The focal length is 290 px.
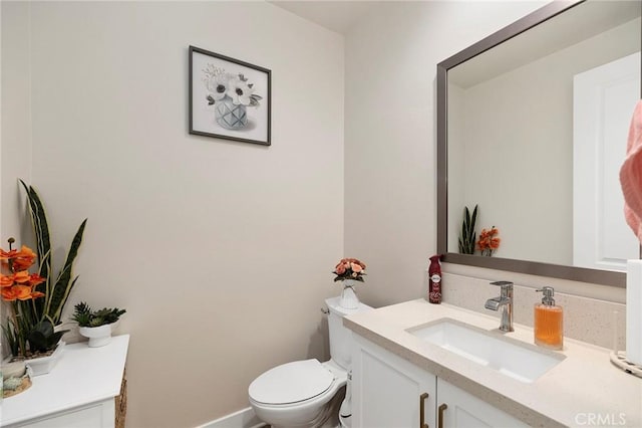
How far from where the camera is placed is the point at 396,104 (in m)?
1.69

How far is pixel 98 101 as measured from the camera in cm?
137

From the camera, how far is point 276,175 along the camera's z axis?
185 cm

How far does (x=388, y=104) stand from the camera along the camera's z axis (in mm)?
1745

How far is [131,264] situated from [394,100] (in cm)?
165

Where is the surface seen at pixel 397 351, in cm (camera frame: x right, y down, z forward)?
(25, 44, 94)

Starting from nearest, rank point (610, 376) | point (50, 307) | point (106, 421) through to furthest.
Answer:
point (610, 376)
point (106, 421)
point (50, 307)

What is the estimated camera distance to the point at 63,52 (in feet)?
4.27

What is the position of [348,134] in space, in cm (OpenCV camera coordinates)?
(20, -57, 208)

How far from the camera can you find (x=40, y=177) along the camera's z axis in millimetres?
1265

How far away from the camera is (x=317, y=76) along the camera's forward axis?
202 cm

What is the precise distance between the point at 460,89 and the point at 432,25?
41 centimetres

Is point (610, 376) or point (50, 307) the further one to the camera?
point (50, 307)

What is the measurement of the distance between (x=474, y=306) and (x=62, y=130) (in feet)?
6.51

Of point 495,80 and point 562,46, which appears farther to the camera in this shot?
point 495,80

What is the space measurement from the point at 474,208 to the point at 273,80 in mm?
1381

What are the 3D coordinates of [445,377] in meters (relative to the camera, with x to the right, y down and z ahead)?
(0.34, 0.44, 0.80)

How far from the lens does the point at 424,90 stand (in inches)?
60.1

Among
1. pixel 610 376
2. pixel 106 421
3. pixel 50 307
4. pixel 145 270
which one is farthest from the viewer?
pixel 145 270

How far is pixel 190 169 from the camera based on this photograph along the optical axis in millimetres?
1585

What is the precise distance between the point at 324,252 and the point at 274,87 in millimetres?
1127

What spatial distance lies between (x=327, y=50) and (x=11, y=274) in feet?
6.74

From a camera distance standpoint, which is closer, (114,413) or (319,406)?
(114,413)
